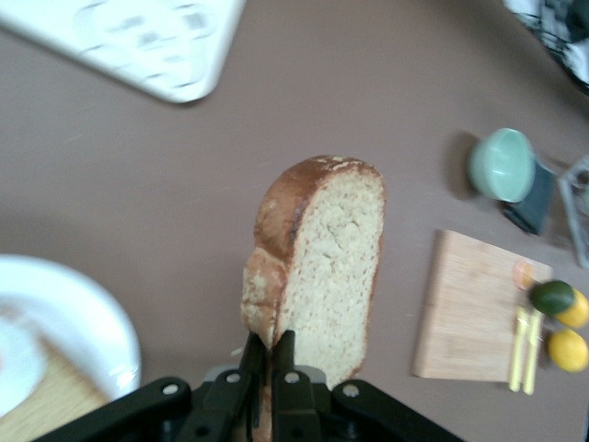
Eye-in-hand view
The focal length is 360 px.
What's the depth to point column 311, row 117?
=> 46 centimeters
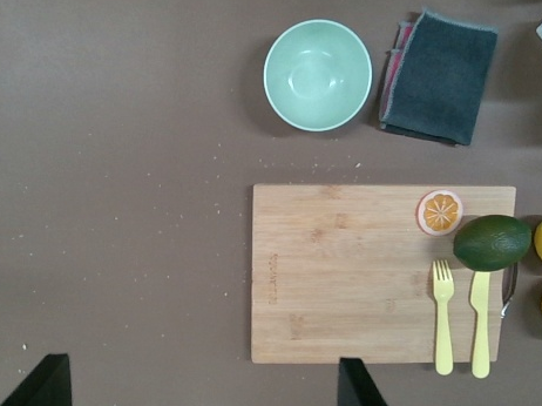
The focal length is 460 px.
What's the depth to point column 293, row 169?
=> 57 centimeters
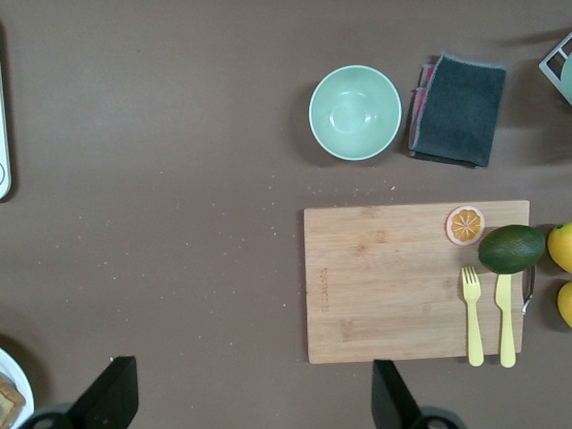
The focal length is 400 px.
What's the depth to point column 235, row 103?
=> 57 centimeters
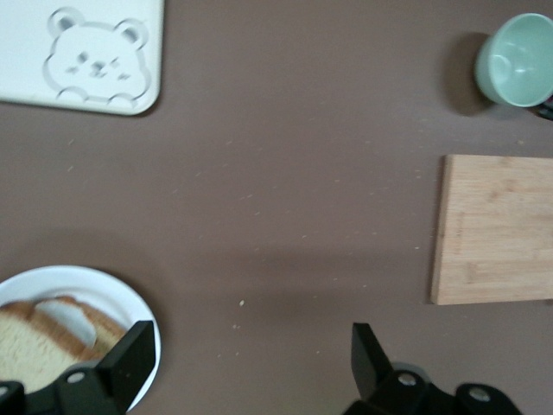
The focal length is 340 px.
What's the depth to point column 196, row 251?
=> 46 centimeters
